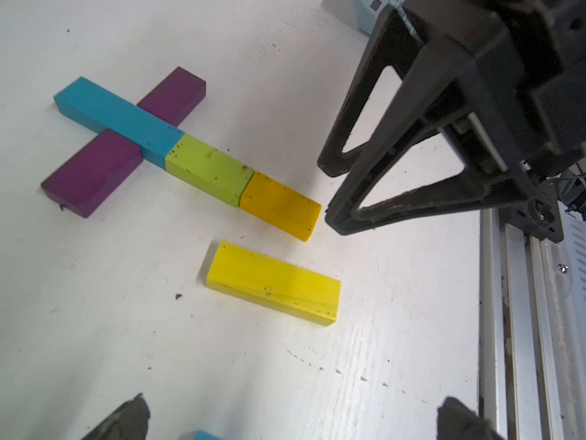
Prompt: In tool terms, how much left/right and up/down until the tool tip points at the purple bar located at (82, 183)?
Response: 0.137 metres to the left, 0.034 metres up

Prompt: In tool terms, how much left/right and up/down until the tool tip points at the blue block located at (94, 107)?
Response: 0.147 metres to the left, 0.073 metres up

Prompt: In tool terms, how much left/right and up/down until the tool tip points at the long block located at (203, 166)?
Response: 0.066 metres to the left, 0.036 metres up

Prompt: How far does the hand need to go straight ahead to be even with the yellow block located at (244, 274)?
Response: 0.107 metres

